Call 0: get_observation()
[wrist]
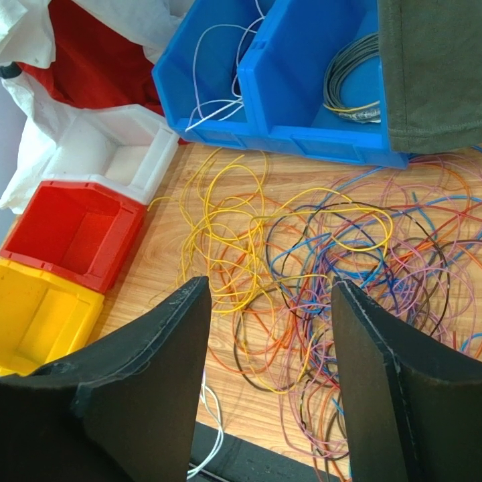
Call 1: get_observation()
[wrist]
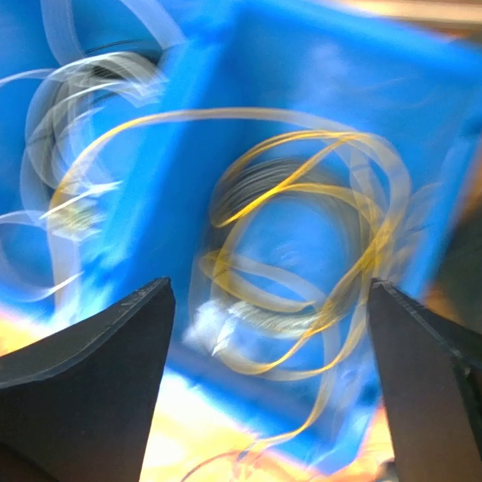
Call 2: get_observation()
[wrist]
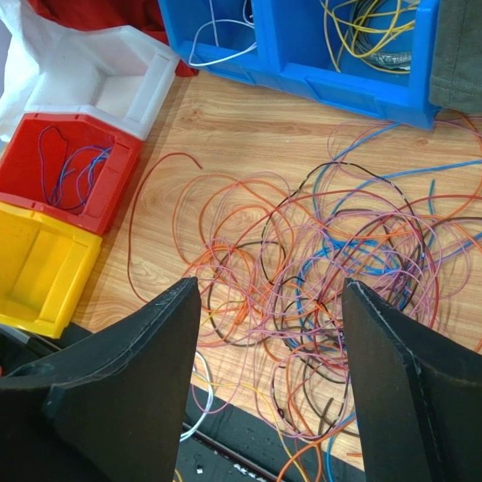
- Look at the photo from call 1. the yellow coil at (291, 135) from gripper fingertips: 0.199 m.
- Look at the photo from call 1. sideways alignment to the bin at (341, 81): Right: 0.043 m.
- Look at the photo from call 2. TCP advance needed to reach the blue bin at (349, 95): 0.240 m.
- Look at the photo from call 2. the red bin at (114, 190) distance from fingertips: 0.392 m.
